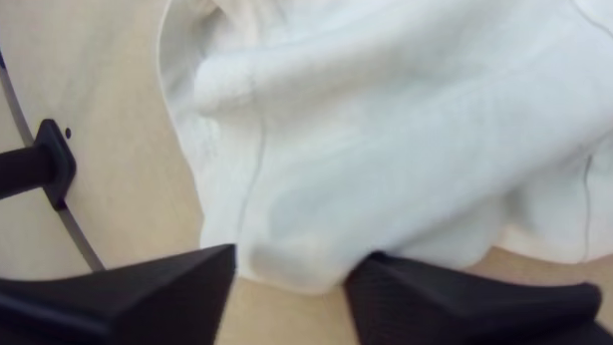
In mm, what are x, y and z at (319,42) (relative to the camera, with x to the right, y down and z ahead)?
(4, -37, 92)

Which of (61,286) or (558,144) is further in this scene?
(558,144)

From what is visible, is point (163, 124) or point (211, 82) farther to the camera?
point (163, 124)

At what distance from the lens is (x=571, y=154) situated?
0.08 metres

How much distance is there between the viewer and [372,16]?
8.9 centimetres

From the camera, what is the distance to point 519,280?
0.356 ft

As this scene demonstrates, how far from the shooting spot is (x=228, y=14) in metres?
0.11

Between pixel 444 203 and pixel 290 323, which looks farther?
pixel 290 323

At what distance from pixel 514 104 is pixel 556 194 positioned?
0.108 ft

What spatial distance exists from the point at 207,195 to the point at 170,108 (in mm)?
37

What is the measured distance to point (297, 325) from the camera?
14.6cm

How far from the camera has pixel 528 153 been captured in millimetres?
79

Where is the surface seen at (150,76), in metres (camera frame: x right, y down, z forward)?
(-0.072, -0.044, 0.142)

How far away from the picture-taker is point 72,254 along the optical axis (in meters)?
0.20

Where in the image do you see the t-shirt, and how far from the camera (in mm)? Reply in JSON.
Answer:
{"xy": [409, 126], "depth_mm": 91}

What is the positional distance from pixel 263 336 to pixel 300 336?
0.067 ft

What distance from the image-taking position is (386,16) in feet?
0.29

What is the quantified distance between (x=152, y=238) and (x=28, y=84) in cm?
16.0
